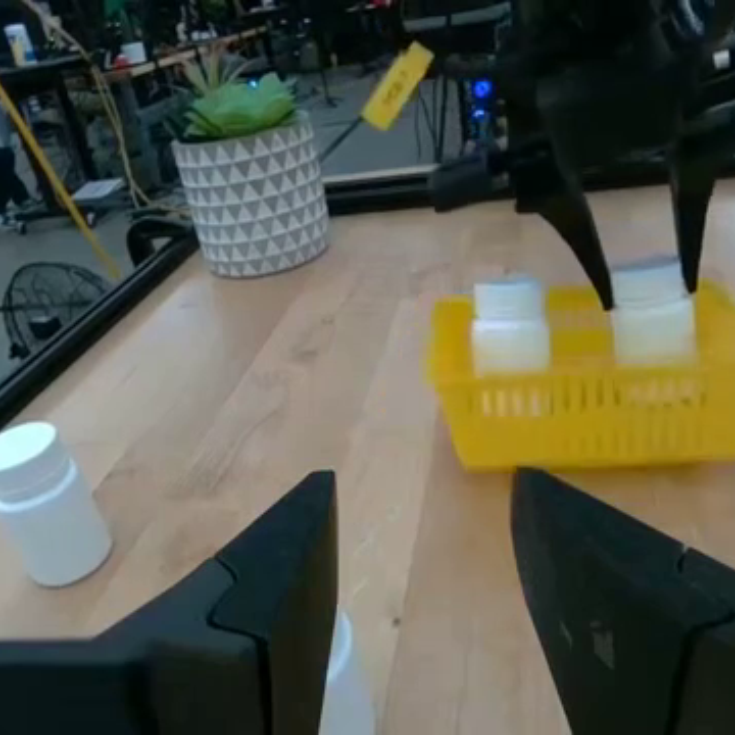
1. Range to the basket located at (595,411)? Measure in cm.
Depth: 28.8 cm.
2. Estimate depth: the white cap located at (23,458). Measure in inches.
11.2 in.
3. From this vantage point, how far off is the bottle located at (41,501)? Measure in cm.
About 29.2 cm.
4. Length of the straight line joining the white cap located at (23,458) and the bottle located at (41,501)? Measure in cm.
2.2 cm or so.
